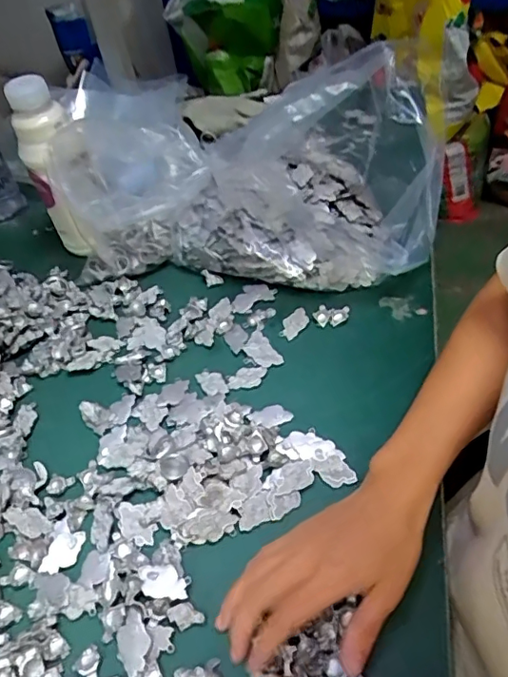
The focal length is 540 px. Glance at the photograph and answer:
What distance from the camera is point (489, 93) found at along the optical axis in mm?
1682

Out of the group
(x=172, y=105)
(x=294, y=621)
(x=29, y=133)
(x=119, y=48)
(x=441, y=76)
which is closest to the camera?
(x=294, y=621)

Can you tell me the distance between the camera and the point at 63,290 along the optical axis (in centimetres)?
59.8

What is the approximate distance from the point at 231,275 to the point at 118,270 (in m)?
0.12

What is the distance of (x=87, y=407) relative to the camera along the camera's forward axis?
1.600ft

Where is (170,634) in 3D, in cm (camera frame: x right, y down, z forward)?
(-5.5, 19.7, 36.0)

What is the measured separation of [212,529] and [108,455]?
119 millimetres

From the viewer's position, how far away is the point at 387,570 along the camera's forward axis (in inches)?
13.26

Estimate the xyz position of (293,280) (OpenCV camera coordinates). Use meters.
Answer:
(0.041, -0.061, 0.563)

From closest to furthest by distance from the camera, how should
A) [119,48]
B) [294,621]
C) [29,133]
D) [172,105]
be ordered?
[294,621]
[29,133]
[172,105]
[119,48]

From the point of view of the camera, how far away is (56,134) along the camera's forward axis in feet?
1.80

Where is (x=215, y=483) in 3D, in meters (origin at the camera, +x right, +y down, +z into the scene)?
(-0.030, 0.114, 0.425)

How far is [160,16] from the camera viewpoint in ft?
5.63

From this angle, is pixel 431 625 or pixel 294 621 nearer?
pixel 294 621

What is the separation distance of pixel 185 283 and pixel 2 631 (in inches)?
14.19

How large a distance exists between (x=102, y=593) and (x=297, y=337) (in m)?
0.28

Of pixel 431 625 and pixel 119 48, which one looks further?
pixel 119 48

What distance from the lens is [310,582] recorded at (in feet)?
1.10

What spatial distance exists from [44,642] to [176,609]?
9.2 centimetres

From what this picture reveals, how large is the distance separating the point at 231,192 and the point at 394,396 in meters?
0.28

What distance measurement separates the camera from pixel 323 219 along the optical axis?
22.78 inches

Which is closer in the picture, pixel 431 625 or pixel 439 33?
pixel 431 625

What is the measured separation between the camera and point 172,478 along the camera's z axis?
1.409ft
